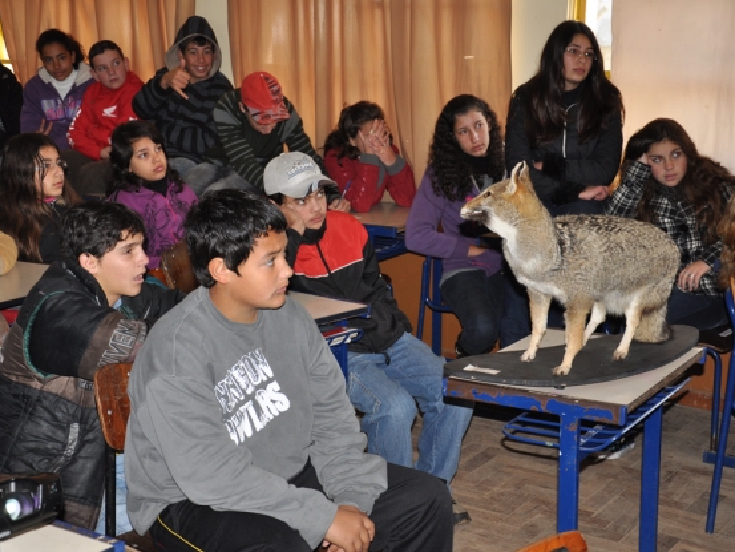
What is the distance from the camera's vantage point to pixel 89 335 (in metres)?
2.27

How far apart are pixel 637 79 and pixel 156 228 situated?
2.61 m

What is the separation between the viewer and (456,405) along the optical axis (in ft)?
10.6

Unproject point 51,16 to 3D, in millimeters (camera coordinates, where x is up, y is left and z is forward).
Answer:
(1963, 2395, 6717)

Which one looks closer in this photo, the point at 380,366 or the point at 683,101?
the point at 380,366

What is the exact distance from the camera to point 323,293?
3.39 meters

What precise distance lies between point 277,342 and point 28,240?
2.18 m

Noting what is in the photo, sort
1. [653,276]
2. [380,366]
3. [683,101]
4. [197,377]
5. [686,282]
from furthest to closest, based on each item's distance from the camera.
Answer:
[683,101] → [686,282] → [380,366] → [653,276] → [197,377]

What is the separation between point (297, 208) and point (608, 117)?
1.73 metres

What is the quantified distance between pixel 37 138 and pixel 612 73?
2927mm

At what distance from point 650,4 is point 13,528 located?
13.8ft

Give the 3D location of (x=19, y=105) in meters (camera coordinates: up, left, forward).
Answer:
(1.21, 2.48, 6.31)

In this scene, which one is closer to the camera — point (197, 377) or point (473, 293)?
point (197, 377)

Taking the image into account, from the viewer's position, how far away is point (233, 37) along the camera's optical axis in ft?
19.4

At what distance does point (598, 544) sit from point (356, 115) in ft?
9.48

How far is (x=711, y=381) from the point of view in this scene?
4.59m

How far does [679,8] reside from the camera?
4.56m

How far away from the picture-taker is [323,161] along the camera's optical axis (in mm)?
5310

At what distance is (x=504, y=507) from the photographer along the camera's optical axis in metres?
3.47

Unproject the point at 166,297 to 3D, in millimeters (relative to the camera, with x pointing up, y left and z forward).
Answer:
(-67, 635, 2812)

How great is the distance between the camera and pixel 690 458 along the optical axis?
156 inches

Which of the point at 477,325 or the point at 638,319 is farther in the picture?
the point at 477,325

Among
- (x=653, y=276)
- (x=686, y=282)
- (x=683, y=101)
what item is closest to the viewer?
(x=653, y=276)
